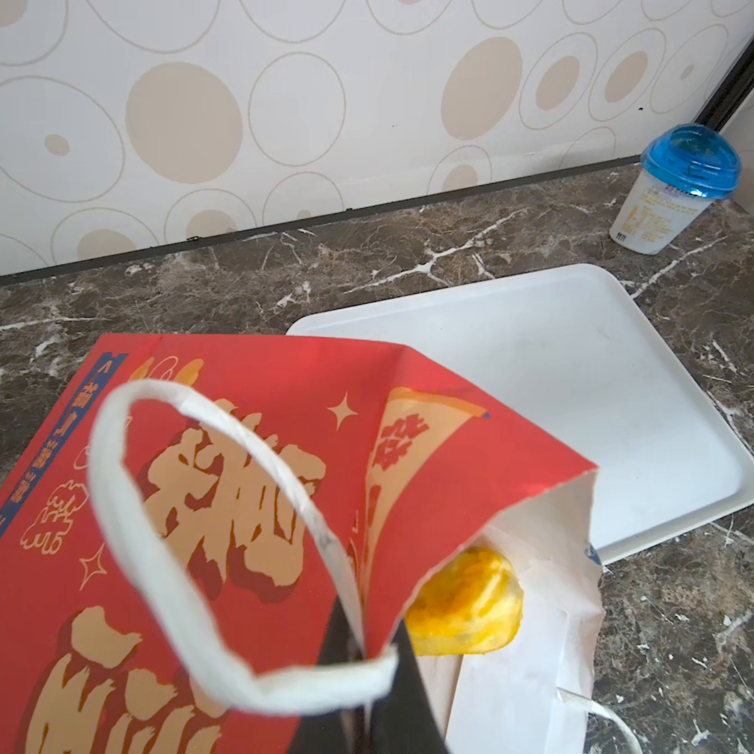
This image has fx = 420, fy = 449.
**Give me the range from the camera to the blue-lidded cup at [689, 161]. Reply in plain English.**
Close to 17.4 inches.

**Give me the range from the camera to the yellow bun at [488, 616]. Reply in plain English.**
Close to 6.0 inches.

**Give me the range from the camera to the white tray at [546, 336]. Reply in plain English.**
Close to 17.2 inches.

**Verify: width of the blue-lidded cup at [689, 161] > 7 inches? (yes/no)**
No.

